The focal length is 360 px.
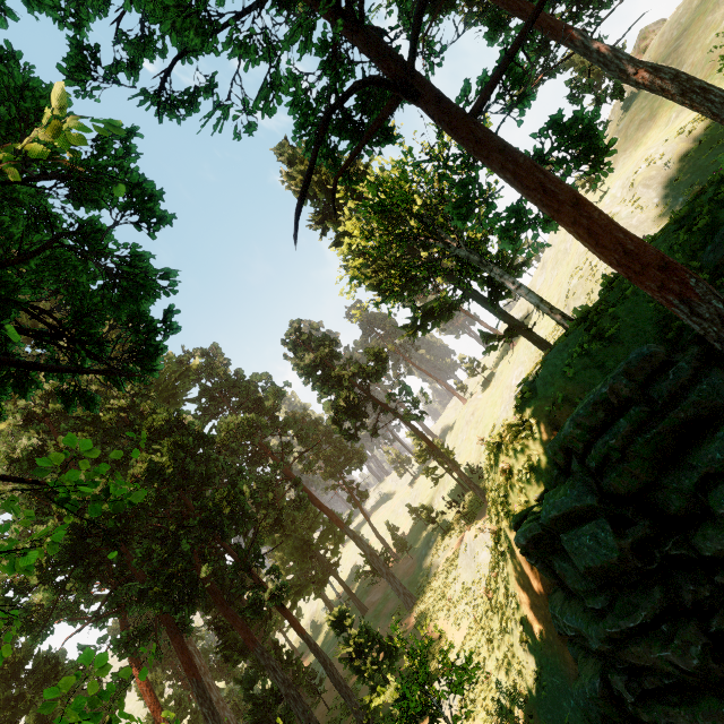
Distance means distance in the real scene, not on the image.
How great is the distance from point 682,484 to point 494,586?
12.0m

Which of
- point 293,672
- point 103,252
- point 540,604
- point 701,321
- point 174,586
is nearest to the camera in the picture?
point 701,321

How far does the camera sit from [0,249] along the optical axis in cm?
930

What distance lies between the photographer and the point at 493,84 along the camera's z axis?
7.16 meters

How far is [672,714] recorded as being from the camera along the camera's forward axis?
679 cm

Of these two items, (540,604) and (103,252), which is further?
(540,604)

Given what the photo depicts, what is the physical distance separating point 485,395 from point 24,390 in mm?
50887

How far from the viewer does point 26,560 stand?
355 cm

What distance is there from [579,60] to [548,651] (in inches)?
2580

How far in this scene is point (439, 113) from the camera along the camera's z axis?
7.56 m

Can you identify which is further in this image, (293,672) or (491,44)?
(293,672)

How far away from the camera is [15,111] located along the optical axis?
8.79 m

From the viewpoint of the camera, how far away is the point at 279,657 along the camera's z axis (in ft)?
84.0

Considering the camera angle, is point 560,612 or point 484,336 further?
point 484,336

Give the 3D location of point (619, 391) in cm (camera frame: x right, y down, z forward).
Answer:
(540, 63, 760)

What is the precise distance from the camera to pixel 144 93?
9.15 m

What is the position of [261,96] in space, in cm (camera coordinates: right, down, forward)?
(-177, -469, 640)

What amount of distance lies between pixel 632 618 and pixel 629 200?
3278 centimetres

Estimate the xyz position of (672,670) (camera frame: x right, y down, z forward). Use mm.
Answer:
(5750, 5708, 6703)

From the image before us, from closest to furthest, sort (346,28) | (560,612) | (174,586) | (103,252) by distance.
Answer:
(346,28)
(560,612)
(103,252)
(174,586)

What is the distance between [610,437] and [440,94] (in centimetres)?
796

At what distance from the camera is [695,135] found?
25.3 meters

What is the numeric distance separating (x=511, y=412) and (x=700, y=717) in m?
8.28
